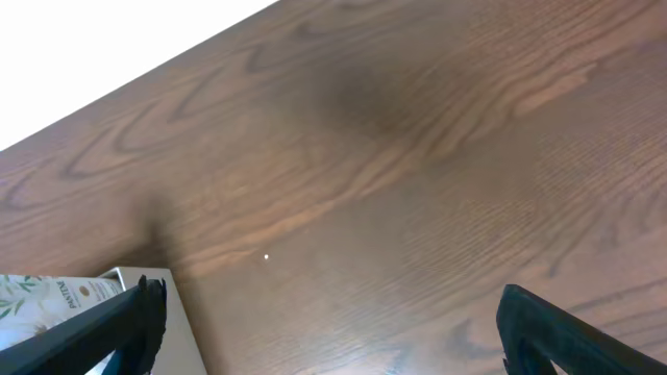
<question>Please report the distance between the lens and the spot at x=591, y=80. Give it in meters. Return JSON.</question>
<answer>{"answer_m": 0.416}</answer>
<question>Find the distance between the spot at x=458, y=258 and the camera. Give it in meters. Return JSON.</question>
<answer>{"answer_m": 0.391}</answer>
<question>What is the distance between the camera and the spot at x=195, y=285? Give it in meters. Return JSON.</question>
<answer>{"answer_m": 0.440}</answer>
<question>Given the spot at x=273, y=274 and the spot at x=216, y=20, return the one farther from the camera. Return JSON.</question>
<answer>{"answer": "spot at x=216, y=20"}</answer>
